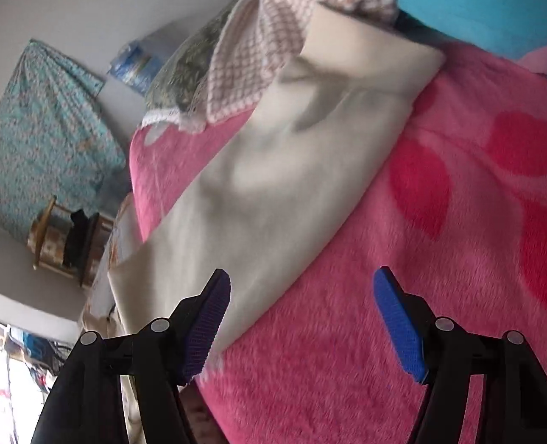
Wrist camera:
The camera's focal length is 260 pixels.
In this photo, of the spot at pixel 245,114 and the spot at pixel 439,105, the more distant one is the spot at pixel 245,114.
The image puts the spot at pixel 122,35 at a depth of 42.7 inches.
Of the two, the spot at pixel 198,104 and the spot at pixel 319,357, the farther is the spot at pixel 198,104.
